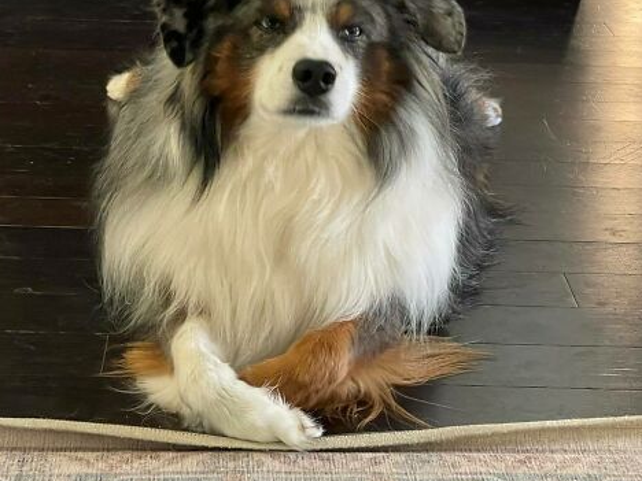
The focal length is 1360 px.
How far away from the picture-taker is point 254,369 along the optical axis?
7.23 feet

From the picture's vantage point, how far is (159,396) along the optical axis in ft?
7.28

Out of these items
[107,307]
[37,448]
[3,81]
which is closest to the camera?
[37,448]

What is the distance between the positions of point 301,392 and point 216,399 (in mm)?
145

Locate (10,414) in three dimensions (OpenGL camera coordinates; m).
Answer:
(-0.50, -0.28, -2.19)

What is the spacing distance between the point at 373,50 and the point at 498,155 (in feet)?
3.62

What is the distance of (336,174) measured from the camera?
7.31 ft

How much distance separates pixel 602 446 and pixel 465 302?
50cm

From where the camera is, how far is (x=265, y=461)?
6.84 feet

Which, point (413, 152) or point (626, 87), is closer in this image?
point (413, 152)

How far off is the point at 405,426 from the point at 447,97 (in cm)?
64

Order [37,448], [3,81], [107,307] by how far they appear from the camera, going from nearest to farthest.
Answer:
[37,448]
[107,307]
[3,81]

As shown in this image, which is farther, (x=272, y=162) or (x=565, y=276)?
(x=565, y=276)

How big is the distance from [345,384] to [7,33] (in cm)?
206

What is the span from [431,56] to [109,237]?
2.13 ft

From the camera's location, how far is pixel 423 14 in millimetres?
2207

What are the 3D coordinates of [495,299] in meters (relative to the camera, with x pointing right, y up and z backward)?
(0.34, -0.11, -2.61)

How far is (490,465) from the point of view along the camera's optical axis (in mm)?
2101

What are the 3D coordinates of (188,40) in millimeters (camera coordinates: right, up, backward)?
(-211, 319, -2148)

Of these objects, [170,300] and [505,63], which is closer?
[170,300]

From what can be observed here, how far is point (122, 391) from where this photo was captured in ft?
7.44

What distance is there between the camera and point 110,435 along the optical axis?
2116 millimetres

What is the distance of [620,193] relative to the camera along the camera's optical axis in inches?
120
